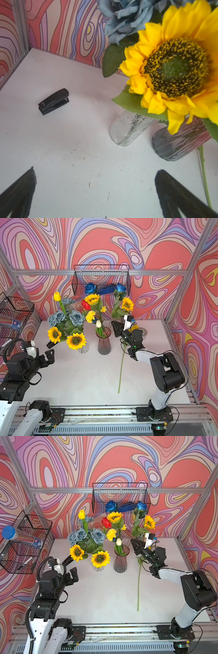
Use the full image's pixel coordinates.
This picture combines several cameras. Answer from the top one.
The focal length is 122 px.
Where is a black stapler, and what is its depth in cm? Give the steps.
Location: (54, 101)
Opposite edges: (39, 109), (68, 93)
Span in the image = sqrt((68 - 39)**2 + (109 - 93)**2) = 33 px
Real span ~ 10.2 cm
Distance = focal length * real span / span in the image = 122 * 10.2 / 33 = 37.7 cm
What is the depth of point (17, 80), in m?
0.439
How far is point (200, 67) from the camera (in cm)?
9.8
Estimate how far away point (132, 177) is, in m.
0.355
